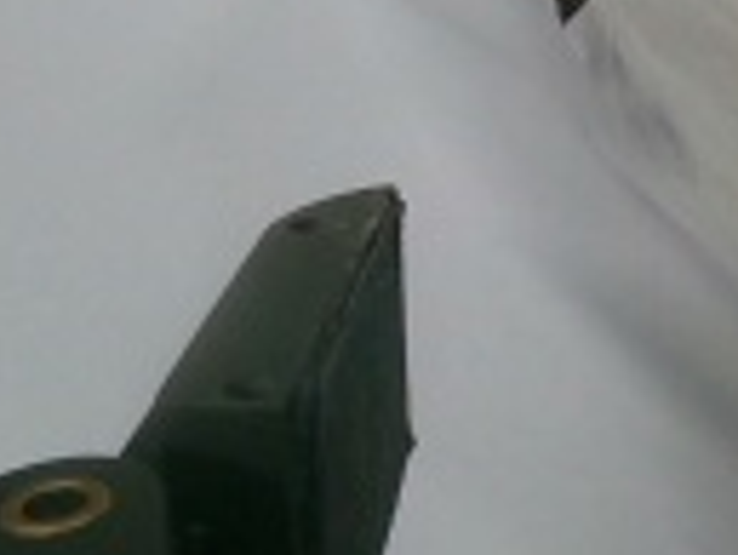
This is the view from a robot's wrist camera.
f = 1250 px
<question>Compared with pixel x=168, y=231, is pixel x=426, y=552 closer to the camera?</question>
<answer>yes</answer>
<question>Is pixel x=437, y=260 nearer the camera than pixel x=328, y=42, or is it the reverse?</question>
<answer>From the camera's viewpoint, the closer of pixel x=437, y=260 and pixel x=328, y=42 is pixel x=437, y=260.</answer>
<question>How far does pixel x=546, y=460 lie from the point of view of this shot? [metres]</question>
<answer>Pixel x=546, y=460 has a depth from the camera of 0.153 m.</answer>
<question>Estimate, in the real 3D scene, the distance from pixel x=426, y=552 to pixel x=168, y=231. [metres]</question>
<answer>Taking depth into account, pixel x=426, y=552 and pixel x=168, y=231 are 0.065 m apart.</answer>
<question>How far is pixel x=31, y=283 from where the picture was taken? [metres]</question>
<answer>Seen from the camera, pixel x=31, y=283 lies at a depth of 0.194 m.</answer>
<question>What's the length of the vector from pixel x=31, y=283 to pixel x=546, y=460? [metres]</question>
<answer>The Euclidean distance from pixel x=31, y=283 to pixel x=546, y=460 measures 0.084 m.</answer>
